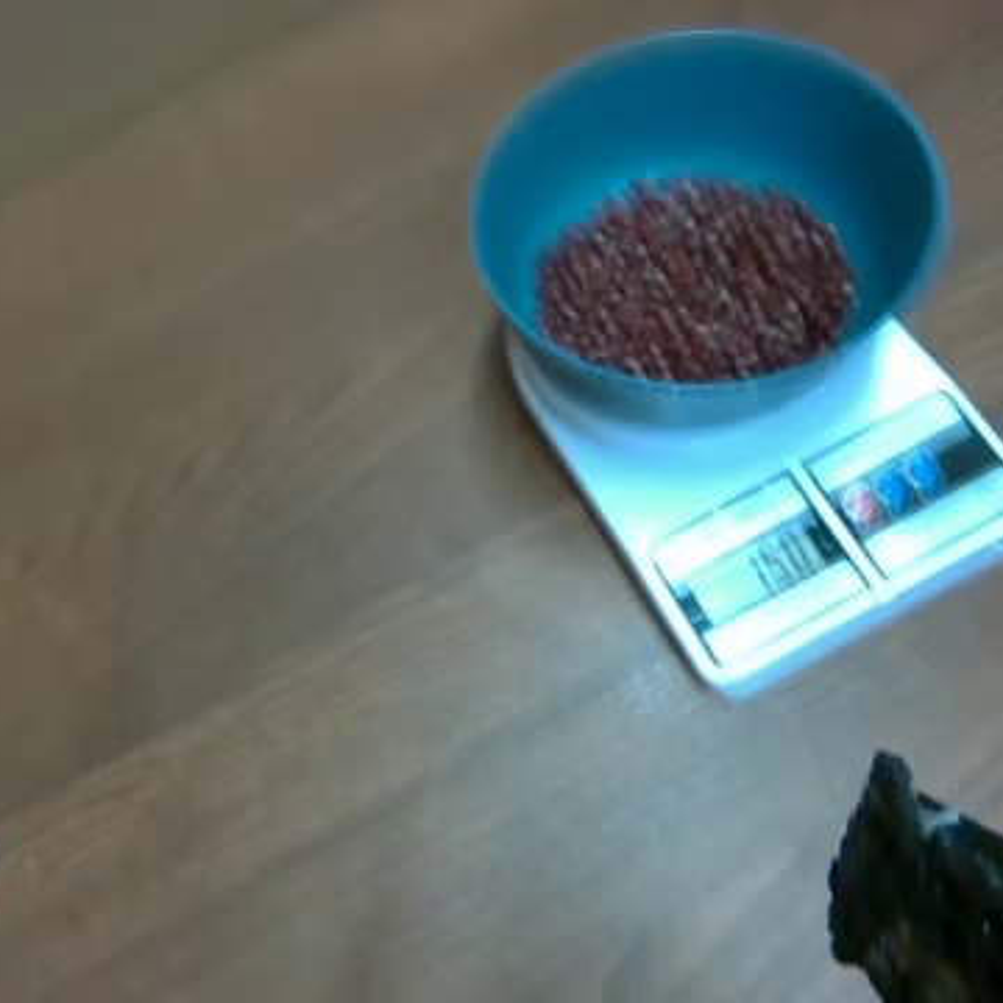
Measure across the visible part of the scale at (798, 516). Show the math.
True size ≈ 15.5 cm
Edge pixels: (612, 538), (922, 345)
Size in the image = √((922 - 612)² + (538 - 345)²) = 365 px
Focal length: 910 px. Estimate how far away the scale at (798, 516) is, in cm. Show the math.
Distance from the camera = focal length · true size / size in the image = 910 · 15.5 / 365 = 38.6 cm
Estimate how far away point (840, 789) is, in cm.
33.3
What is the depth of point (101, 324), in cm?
49.8
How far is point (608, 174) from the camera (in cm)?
40.4
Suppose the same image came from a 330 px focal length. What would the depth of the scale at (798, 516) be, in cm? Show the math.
Distance from the camera = focal length · true size / size in the image = 330 · 15.5 / 365 = 14.0 cm
